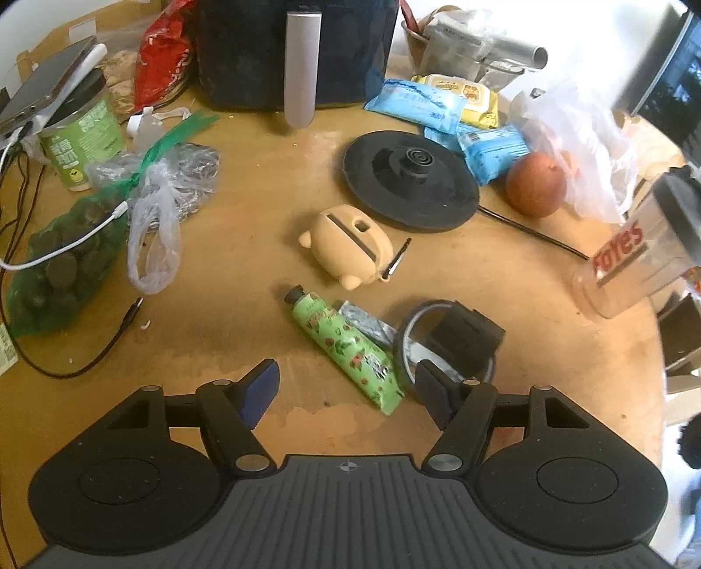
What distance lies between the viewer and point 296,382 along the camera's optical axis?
225mm

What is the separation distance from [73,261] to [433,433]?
316 mm

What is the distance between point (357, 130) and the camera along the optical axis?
0.370 metres

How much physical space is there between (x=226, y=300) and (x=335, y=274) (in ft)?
0.293

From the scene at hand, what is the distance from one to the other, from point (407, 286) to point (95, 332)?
0.273 meters

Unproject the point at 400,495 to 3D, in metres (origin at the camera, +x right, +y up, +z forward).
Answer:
(0.010, -0.038, 0.052)

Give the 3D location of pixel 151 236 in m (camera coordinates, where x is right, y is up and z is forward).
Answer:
(-0.172, 0.049, 0.247)

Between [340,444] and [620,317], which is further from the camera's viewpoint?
[620,317]

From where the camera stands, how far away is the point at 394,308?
0.263m

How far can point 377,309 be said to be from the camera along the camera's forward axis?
260 millimetres

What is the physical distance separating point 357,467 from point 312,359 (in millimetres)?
176

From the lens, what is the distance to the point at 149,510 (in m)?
0.042

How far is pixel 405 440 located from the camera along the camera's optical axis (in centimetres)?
21.6

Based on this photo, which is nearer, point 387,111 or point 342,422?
point 342,422

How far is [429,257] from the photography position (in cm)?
29.2

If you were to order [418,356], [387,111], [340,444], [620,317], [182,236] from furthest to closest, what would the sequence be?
[387,111] → [620,317] → [182,236] → [418,356] → [340,444]

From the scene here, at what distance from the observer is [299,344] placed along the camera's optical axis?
0.238 metres

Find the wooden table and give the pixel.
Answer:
(210, 280)
